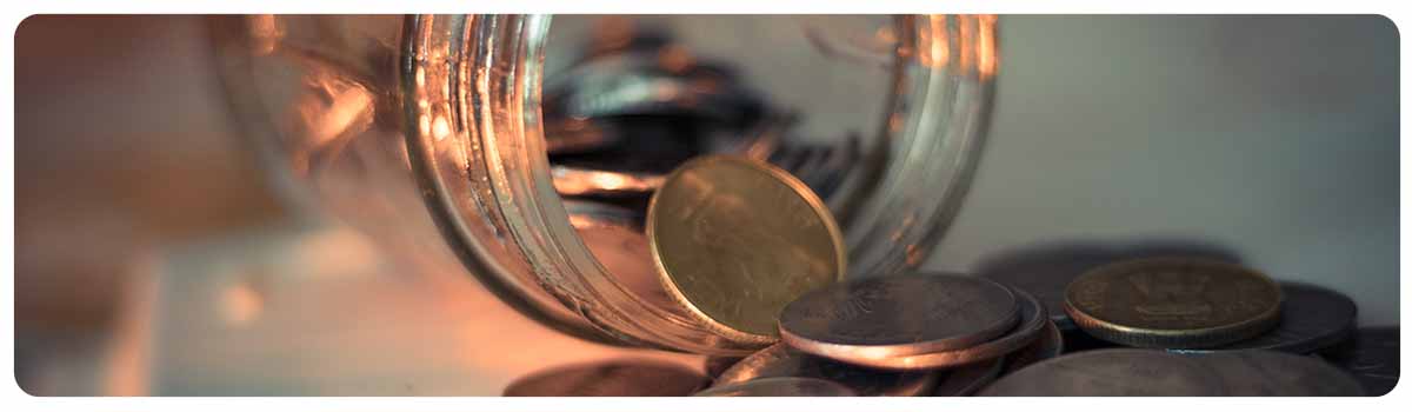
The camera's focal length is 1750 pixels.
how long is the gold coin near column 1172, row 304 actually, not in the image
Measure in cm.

About 2.4 centimeters

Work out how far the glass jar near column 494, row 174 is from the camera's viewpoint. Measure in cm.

About 18.4 centimeters

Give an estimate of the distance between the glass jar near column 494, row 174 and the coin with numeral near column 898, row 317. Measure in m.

About 0.045 meters

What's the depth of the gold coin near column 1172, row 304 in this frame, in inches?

About 7.6 inches

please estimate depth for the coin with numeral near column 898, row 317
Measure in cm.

About 17.9 centimeters

